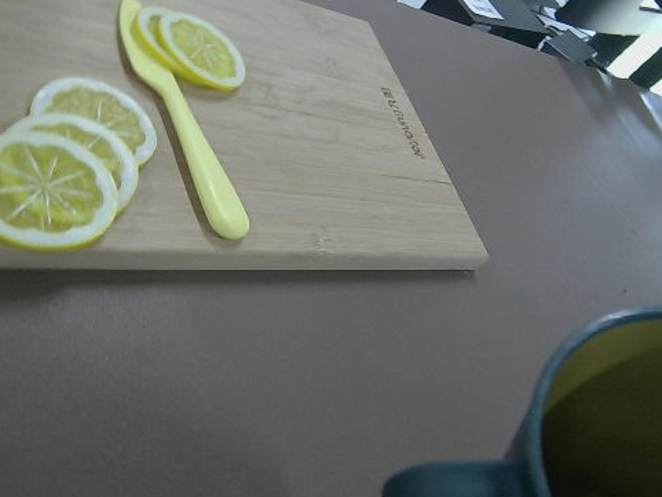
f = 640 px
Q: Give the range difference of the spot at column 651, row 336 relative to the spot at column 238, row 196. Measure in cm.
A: -19.4 centimeters, approximately.
